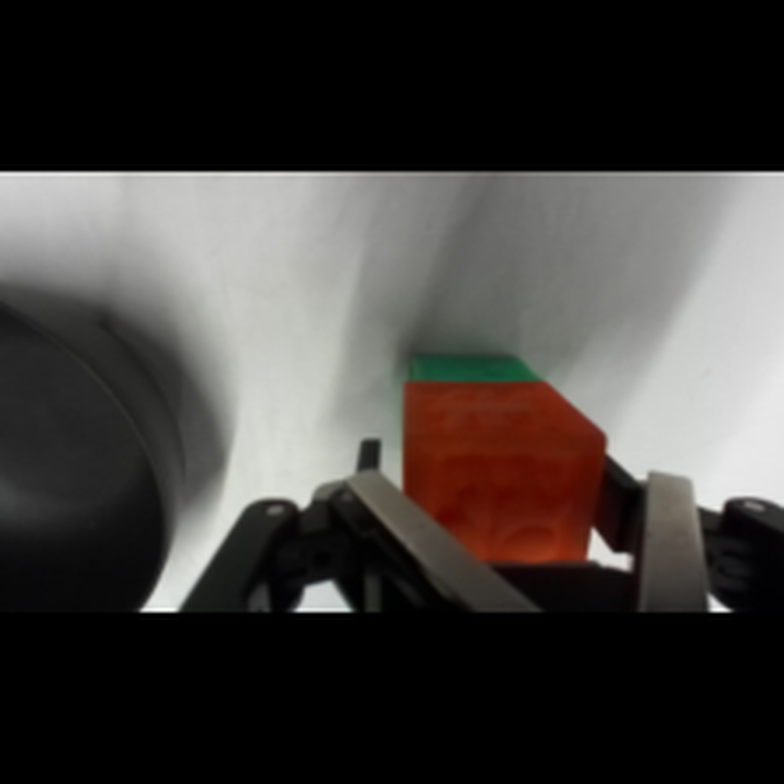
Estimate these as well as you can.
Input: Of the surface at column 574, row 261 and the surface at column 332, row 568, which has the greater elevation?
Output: It's the surface at column 332, row 568.
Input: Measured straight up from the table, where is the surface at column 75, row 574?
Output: It's 1.0 in up.
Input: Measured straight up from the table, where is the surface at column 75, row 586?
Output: Its height is 1.2 in.
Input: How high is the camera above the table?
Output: The camera is at 8.1 in.
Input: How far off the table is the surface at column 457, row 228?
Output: Its height is 0.0 in.
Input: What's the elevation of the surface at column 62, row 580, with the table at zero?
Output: It's 1.1 in up.
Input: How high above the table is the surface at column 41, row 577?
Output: It's 1.0 in up.
